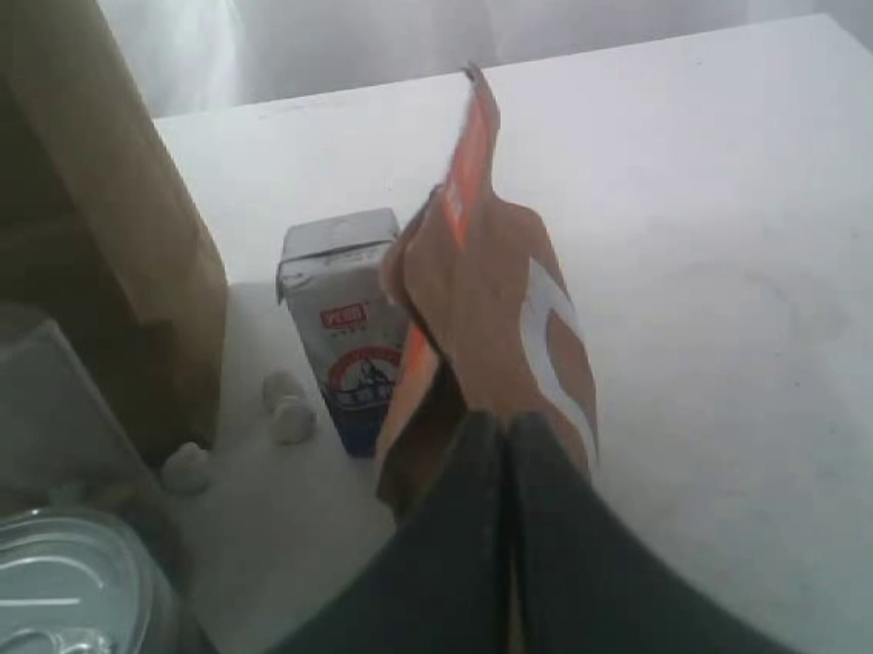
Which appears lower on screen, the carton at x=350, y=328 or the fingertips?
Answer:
the fingertips
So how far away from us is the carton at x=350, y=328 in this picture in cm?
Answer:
30.4 centimeters
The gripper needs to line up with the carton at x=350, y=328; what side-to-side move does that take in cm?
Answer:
left 5.6 centimeters
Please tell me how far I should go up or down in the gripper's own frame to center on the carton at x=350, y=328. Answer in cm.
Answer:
down 5.5 centimeters
